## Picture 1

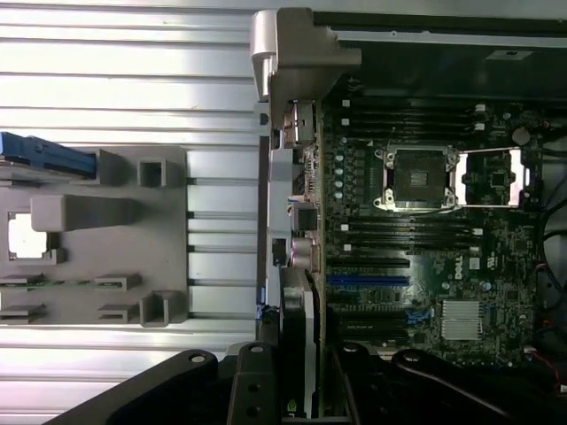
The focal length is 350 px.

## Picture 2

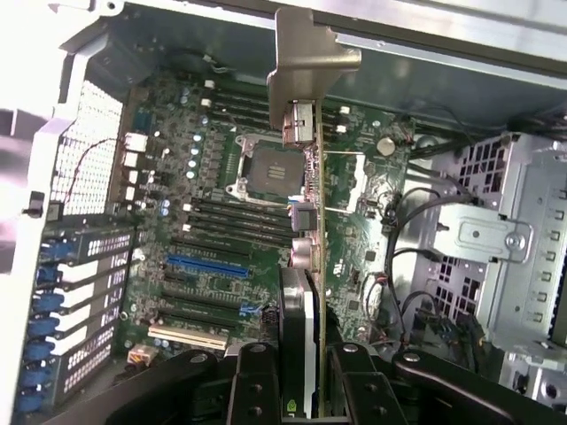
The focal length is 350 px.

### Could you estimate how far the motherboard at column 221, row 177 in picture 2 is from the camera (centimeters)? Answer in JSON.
{"estimate_cm": 38.7}

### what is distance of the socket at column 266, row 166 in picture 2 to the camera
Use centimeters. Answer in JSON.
{"estimate_cm": 38.6}

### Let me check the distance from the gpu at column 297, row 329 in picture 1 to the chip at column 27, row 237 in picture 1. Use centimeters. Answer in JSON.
{"estimate_cm": 39.6}

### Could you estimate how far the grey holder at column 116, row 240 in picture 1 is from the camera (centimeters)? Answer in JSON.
{"estimate_cm": 40.5}

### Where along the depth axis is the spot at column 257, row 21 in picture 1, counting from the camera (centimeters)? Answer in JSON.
{"estimate_cm": 24.3}

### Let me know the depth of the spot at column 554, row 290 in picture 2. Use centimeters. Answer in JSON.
{"estimate_cm": 31.3}

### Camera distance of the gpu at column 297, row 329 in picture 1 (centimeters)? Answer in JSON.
{"estimate_cm": 12.1}

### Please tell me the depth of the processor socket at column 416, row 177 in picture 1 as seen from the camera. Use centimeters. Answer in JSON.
{"estimate_cm": 39.0}

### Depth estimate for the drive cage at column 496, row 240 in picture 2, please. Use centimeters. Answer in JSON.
{"estimate_cm": 31.1}

